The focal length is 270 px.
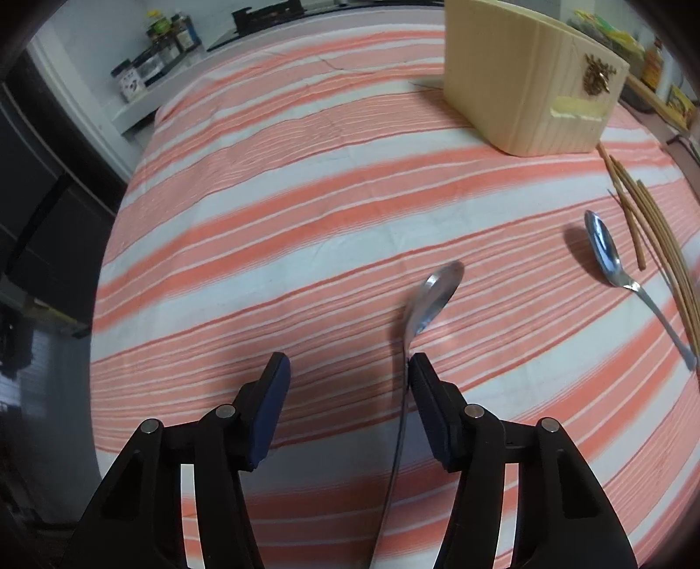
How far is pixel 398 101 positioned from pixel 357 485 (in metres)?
0.31

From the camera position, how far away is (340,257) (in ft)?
0.52

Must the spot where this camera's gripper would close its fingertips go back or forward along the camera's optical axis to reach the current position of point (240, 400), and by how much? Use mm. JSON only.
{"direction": "back", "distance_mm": 48}

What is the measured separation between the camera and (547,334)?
0.12 metres

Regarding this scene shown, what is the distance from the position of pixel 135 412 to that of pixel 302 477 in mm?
133

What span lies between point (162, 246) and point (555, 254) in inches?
11.64

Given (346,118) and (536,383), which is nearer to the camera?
(536,383)

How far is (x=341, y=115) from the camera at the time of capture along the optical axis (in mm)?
217

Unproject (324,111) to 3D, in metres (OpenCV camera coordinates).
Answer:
(-0.023, -0.177, 0.226)

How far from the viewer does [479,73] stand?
5.68 inches

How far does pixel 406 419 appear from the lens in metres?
0.12

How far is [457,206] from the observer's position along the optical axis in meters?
0.16

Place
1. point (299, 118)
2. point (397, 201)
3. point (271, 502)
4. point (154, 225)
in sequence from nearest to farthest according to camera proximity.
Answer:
point (271, 502)
point (397, 201)
point (154, 225)
point (299, 118)

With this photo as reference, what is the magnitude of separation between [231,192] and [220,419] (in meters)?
0.18

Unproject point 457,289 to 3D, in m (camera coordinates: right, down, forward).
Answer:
(0.060, 0.000, 0.139)

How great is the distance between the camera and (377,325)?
0.454 feet

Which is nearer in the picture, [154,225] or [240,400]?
[240,400]

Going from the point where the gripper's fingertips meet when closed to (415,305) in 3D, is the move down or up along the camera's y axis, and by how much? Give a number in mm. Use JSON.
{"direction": "up", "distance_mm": 27}

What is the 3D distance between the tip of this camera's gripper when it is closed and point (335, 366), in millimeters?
8

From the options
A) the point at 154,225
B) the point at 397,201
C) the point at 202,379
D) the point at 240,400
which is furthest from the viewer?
the point at 154,225

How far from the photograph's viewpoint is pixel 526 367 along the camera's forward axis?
0.12m

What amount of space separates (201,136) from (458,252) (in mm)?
314

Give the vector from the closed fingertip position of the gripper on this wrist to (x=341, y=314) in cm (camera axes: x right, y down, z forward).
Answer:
(-0.3, -2.2, 1.3)

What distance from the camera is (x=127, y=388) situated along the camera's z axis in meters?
0.14

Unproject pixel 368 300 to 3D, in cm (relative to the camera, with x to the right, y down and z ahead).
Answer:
(1.1, 0.6, 14.5)

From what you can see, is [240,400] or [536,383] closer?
[240,400]

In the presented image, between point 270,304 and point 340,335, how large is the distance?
0.04m
